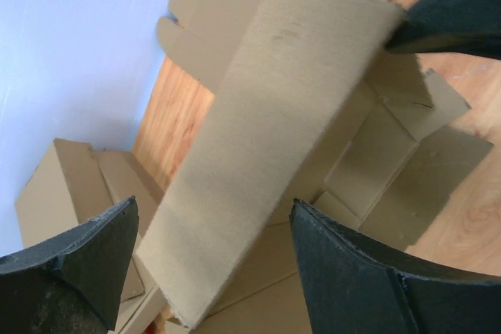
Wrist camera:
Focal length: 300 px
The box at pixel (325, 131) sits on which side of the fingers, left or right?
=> right
